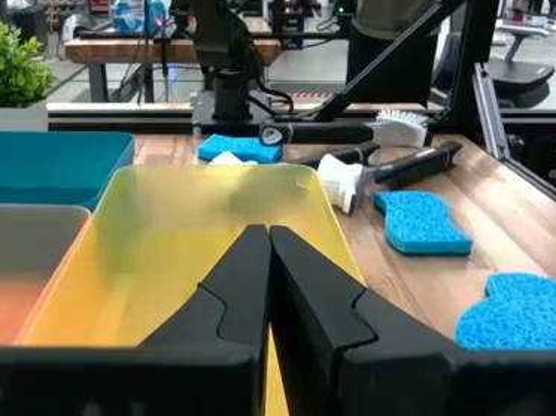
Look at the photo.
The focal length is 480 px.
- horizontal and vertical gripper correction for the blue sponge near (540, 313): Right by 21.8 cm, then down by 16.7 cm
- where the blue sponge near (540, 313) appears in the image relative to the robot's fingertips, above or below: Below
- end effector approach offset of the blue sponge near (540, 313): 20.0 cm
